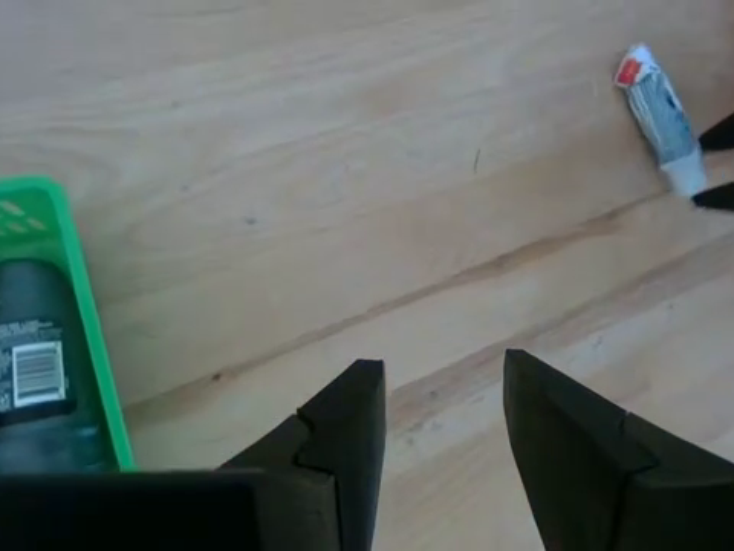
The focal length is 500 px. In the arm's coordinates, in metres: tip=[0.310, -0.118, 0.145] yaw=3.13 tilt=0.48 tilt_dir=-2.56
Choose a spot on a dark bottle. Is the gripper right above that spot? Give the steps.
Dark bottle: pixel (40, 423)
Spot straight below the gripper: (297, 293)
Gap right in the picture ≈ -0.104 m
Gap up in the picture ≈ -0.039 m
Picture right, in the arm's axes = (cos(yaw), sin(yaw)) = (cos(3.13), sin(3.13)) = (-1.000, 0.012)
Picture up, in the arm's axes = (-sin(yaw), cos(yaw)) = (-0.012, -1.000)
Move = gap right · picture right + gap up · picture up = -0.104 · (-1.000, 0.012) + (-0.039) · (-0.012, -1.000) = (0.104, 0.038) m
New position = tip + move = (0.310, -0.118) + (0.104, 0.038) = (0.414, -0.080) m
Length of the move = √(0.104² + 0.038²) = 0.111 m
Lined up (within 0.02 m)? 0.111 ≥ 0.02, so no
